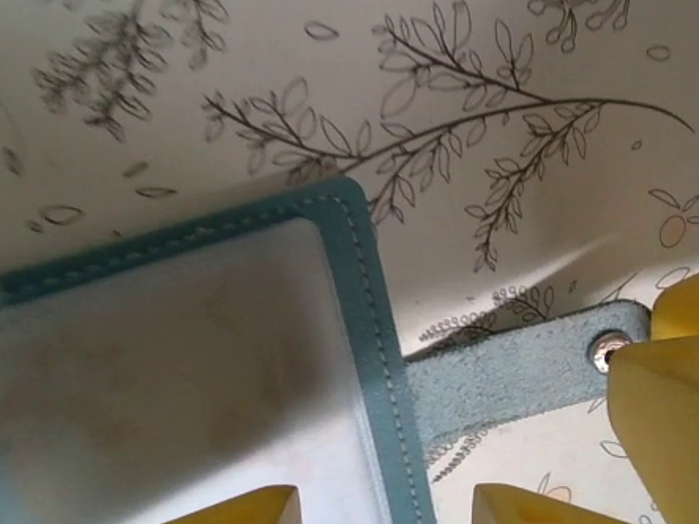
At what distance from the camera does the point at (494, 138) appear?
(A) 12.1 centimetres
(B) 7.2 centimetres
A

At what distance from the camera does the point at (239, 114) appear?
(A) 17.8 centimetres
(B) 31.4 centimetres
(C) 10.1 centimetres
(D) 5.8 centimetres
C

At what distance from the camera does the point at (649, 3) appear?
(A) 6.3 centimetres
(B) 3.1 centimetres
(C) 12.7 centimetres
C

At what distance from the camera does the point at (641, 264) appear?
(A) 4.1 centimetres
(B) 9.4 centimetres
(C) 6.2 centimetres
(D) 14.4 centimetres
D

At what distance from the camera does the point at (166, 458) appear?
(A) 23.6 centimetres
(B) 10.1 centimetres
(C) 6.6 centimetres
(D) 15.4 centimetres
B

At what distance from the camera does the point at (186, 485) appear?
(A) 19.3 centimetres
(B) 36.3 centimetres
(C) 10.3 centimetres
C

